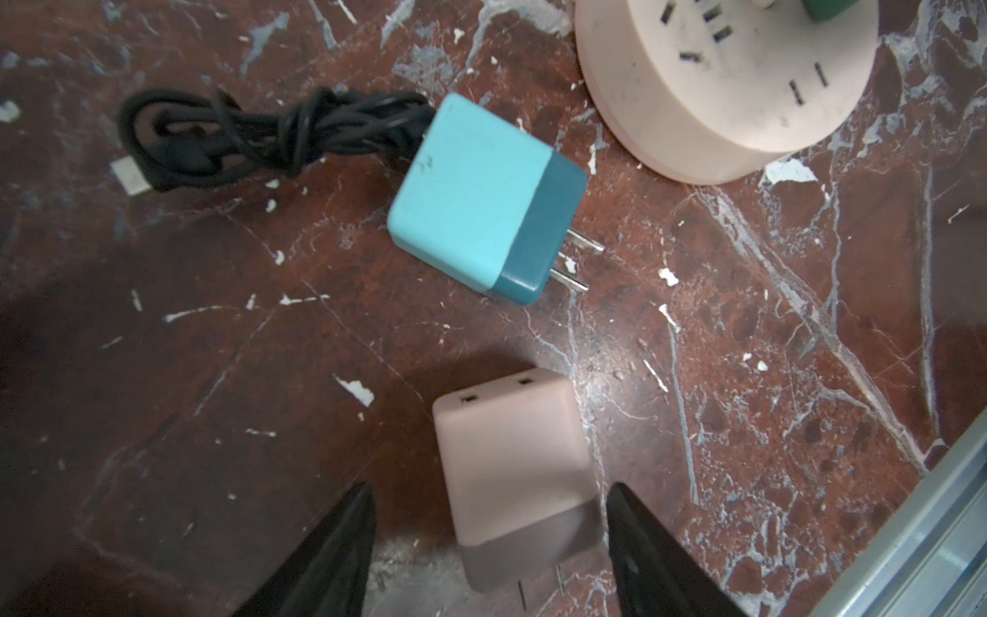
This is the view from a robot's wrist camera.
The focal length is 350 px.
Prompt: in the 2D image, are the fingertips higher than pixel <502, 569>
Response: Yes

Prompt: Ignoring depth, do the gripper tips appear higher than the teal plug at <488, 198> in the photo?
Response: No

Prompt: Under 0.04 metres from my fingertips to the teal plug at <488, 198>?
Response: No

